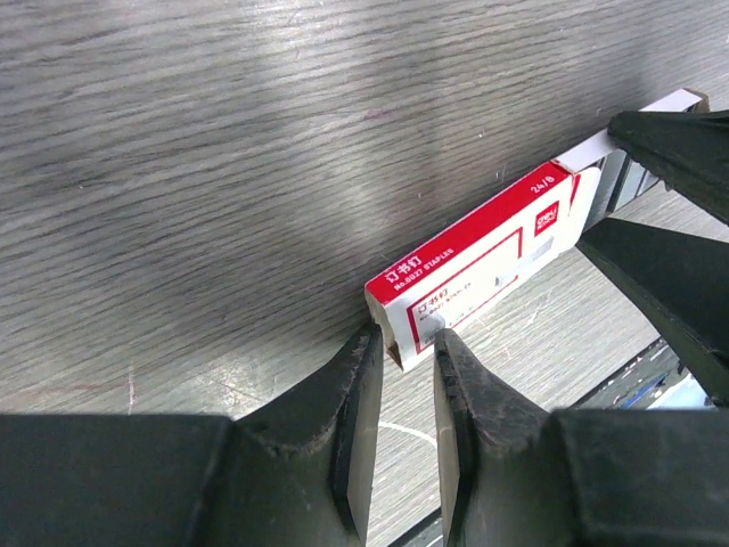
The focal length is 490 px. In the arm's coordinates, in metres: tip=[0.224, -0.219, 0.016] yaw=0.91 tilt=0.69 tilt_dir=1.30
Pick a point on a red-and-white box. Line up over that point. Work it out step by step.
Red-and-white box: pixel (476, 261)
Going straight down, the gripper lands at: (402, 335)
Offset right in the picture ≈ 0.020 m
Offset up in the picture ≈ 0.023 m
Picture right, in the arm's axes = (cos(yaw), sin(yaw)) = (cos(0.91), sin(0.91)) = (0.614, 0.790)
Picture up, in the arm's axes = (-sin(yaw), cos(yaw)) = (-0.790, 0.614)
Move = offset right × picture right + offset up × picture up = 0.020 × (0.614, 0.790) + 0.023 × (-0.790, 0.614) = (-0.006, 0.030) m
Target = tip + move = (0.224, -0.219) + (-0.006, 0.030) = (0.218, -0.189) m
Length of the move = √((-0.006)² + 0.030²) = 0.031 m
Lined up before moving (within 0.02 m)? 0.031 ≥ 0.02, so no
